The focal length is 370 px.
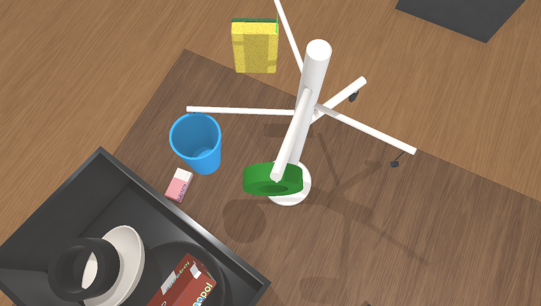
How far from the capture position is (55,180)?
66.49 inches

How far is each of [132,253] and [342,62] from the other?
1563 millimetres

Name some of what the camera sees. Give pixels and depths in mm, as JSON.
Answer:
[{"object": "cup", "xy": [197, 141], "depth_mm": 561}, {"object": "box", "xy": [178, 185], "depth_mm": 786}]

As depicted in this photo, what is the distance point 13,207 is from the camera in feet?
5.383

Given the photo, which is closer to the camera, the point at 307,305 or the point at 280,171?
the point at 280,171

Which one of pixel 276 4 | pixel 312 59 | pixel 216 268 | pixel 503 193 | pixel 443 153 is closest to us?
pixel 312 59

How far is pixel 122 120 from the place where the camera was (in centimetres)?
180.0

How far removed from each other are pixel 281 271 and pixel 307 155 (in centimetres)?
25.9

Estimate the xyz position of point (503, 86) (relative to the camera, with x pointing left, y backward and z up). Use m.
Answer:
(-1.213, -1.924, 0.347)

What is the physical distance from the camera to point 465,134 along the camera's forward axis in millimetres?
1822

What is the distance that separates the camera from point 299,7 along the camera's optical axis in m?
2.067

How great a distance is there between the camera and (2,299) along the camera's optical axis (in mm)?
1510

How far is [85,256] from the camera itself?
0.749 m

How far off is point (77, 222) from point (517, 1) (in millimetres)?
2021

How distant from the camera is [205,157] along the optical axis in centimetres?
47.6

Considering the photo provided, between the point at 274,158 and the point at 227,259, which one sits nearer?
the point at 227,259

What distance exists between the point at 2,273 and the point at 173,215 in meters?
0.299

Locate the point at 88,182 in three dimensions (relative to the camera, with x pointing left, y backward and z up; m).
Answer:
(0.333, -0.676, -0.054)
